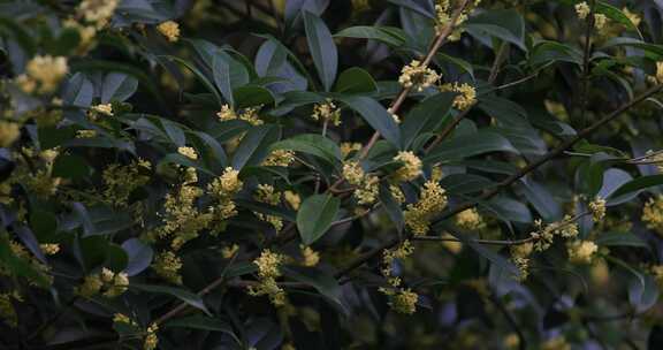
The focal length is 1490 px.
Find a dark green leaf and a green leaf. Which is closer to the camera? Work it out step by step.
Dark green leaf: at (321, 48), depth ≈ 167.5 cm
Green leaf: at (470, 146), depth ≈ 150.3 cm
Comparison: 150.3 < 167.5
Closer: green leaf
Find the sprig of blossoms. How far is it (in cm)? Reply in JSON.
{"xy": [395, 282], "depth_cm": 167.2}
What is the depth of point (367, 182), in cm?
146.9
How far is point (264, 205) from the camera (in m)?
1.579
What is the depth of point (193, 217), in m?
1.549
